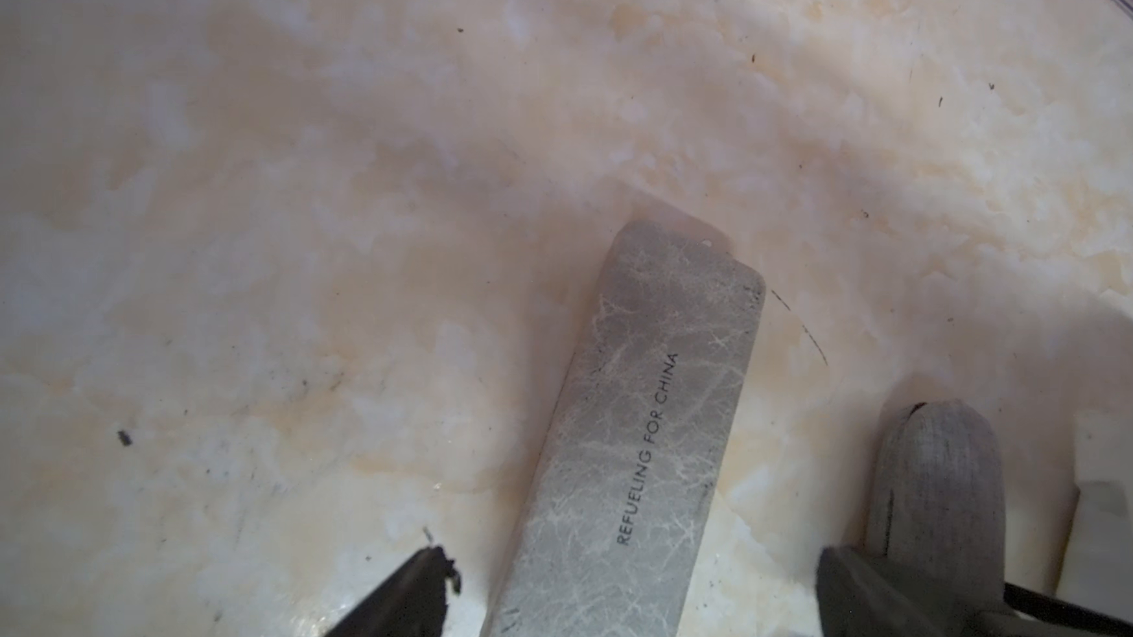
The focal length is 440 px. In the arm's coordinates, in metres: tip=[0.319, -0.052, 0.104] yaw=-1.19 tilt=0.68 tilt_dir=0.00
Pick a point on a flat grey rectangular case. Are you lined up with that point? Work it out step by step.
Flat grey rectangular case: at (632, 453)
Where the gripper would land if it went straight down: (578, 509)
Error right in the picture ≈ 0.020 m
Error up in the picture ≈ 0.017 m
Picture right, in the arm's axes = (cos(yaw), sin(yaw)) = (cos(-1.19), sin(-1.19)) = (0.372, -0.928)
Picture up, in the arm's axes = (-sin(yaw), cos(yaw)) = (0.928, 0.372)
Move = error right * picture right + error up * picture up = 0.020 * (0.372, -0.928) + 0.017 * (0.928, 0.372) = (0.023, -0.012) m
Target = tip + move = (0.319, -0.052) + (0.023, -0.012) = (0.342, -0.064) m
Length of the move = sqrt(0.023^2 + (-0.012)^2) = 0.026 m
Lined up (within 0.02 m)? 0.026 >= 0.02, so no
